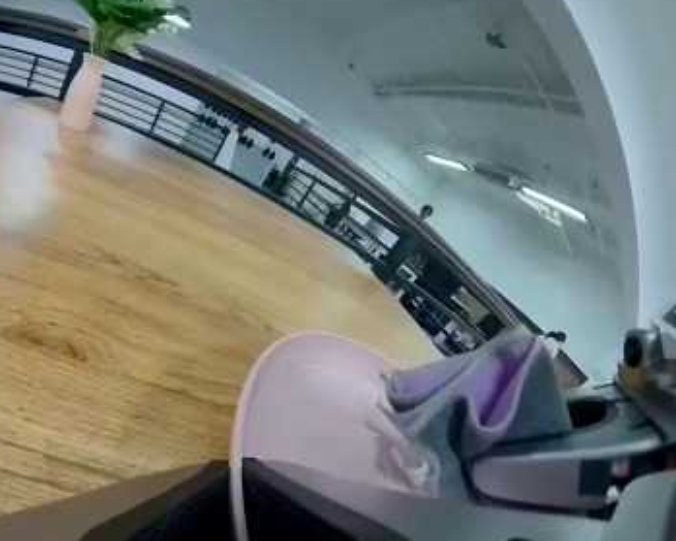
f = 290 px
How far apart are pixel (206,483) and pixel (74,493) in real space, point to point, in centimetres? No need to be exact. Around 5 cm, point to point.
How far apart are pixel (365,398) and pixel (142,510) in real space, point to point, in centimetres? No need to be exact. Around 17 cm, point to point.
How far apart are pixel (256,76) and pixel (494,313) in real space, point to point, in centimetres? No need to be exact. Around 529 cm, point to point.
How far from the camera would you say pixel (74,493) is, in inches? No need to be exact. That's 2 in.
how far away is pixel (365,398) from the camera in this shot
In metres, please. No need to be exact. Depth: 0.21 m.
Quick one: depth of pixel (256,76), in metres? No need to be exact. 4.74 m, roughly.
